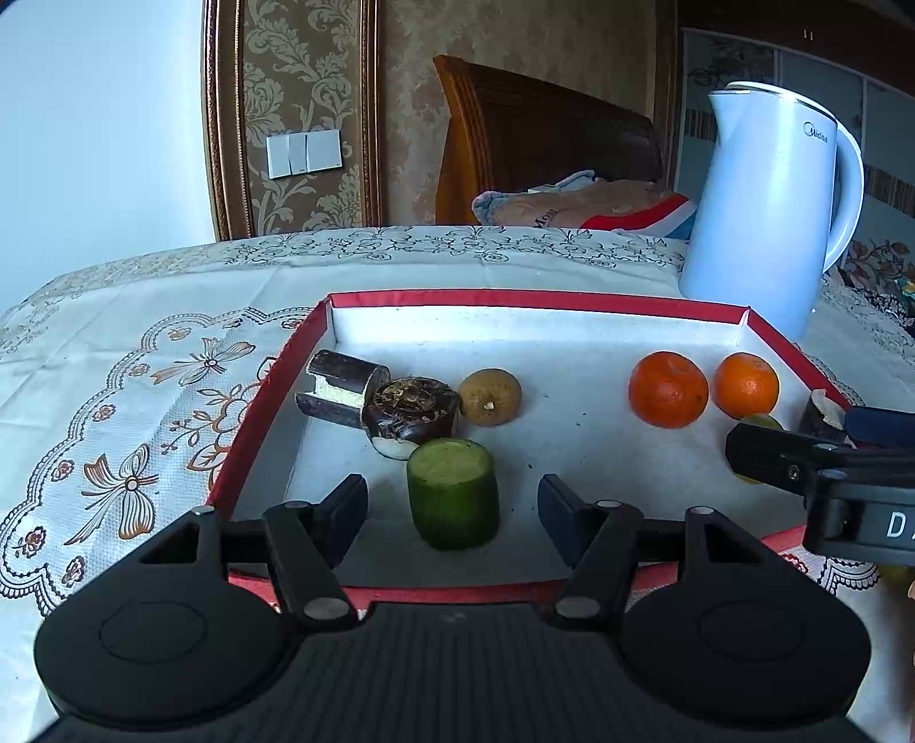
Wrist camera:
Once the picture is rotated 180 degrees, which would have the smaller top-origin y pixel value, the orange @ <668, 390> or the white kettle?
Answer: the orange
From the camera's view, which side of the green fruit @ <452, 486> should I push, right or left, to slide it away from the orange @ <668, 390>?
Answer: right
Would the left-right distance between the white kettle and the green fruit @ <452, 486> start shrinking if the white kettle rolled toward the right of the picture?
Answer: no
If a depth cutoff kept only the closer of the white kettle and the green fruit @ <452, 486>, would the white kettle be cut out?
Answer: yes
